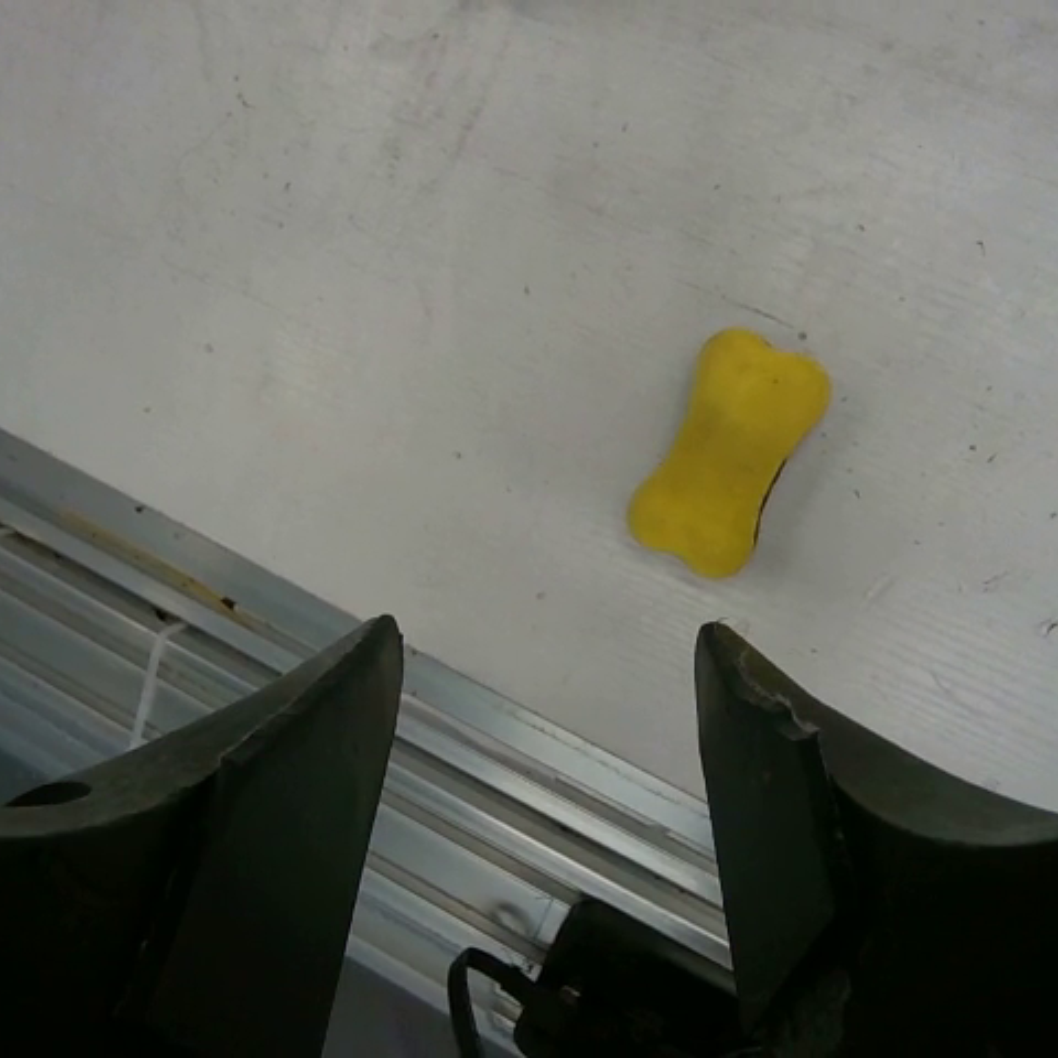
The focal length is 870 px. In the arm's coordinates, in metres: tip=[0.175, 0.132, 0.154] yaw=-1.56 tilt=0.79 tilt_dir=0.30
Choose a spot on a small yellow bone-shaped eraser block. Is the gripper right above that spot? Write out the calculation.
Small yellow bone-shaped eraser block: pixel (761, 395)
Where the gripper would land: (673, 541)
Error right in the picture ~ 0.025 m
Error up in the picture ~ 0.045 m
Picture right, in the arm's axes = (cos(yaw), sin(yaw)) = (cos(-1.56), sin(-1.56)) = (0.011, -1.000)
Picture up, in the arm's axes = (-sin(yaw), cos(yaw)) = (1.000, 0.011)
Move = error right * picture right + error up * picture up = 0.025 * (0.011, -1.000) + 0.045 * (1.000, 0.011) = (0.045, -0.025) m
Goal = tip + move = (0.175, 0.132) + (0.045, -0.025) = (0.220, 0.107) m
Length of the move = sqrt(0.045**2 + (-0.025)**2) = 0.051 m
Lined up (within 0.02 m)? 0.051 >= 0.02, so no
